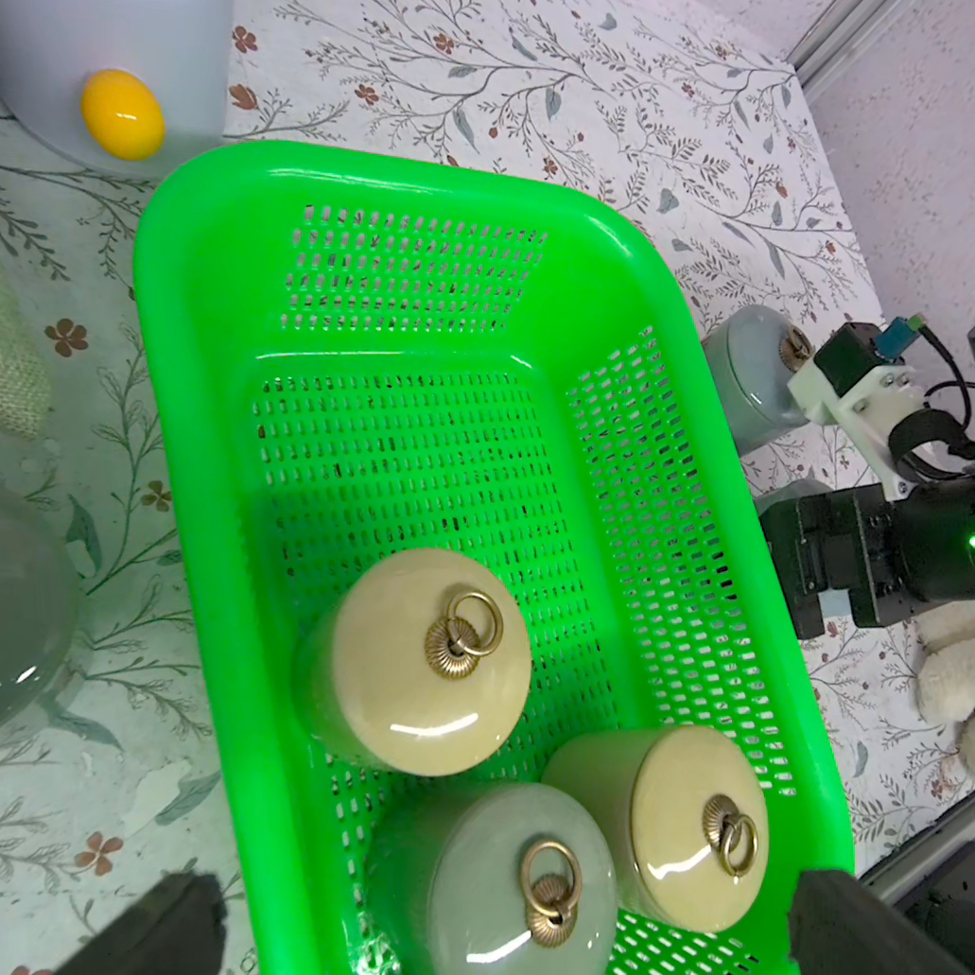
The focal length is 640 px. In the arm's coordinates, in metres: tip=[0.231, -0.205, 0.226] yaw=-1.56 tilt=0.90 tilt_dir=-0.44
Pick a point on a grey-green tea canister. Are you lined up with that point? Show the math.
Grey-green tea canister: pixel (488, 868)
Where the gripper would land if lowered vertically: (290, 815)
Gap right in the image ~ 0.053 m
Gap up in the image ~ -0.014 m
Image right, in the arm's axes = (cos(yaw), sin(yaw)) = (cos(-1.56), sin(-1.56)) = (0.011, -1.000)
Image up, in the arm's axes = (-sin(yaw), cos(yaw)) = (1.000, 0.011)
Move = gap right * image right + gap up * image up = 0.053 * (0.011, -1.000) + (-0.014) * (1.000, 0.011) = (-0.013, -0.053) m
Goal = tip + move = (0.231, -0.205) + (-0.013, -0.053) = (0.218, -0.258) m
Length of the move = sqrt((-0.013)**2 + (-0.053)**2) = 0.055 m
Lined up (within 0.02 m)? 0.055 >= 0.02, so no
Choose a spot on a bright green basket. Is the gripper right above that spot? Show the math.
Bright green basket: pixel (426, 344)
Where the gripper would land if lowered vertically: (290, 815)
Gap right in the image ~ 0.049 m
Gap up in the image ~ 0.233 m
Image right, in the arm's axes = (cos(yaw), sin(yaw)) = (cos(-1.56), sin(-1.56)) = (0.011, -1.000)
Image up, in the arm's axes = (-sin(yaw), cos(yaw)) = (1.000, 0.011)
Move = gap right * image right + gap up * image up = 0.049 * (0.011, -1.000) + 0.233 * (1.000, 0.011) = (0.234, -0.046) m
Goal = tip + move = (0.231, -0.205) + (0.234, -0.046) = (0.465, -0.251) m
Length of the move = sqrt(0.234**2 + (-0.046)**2) = 0.238 m
Lined up (within 0.02 m)? 0.238 >= 0.02, so no
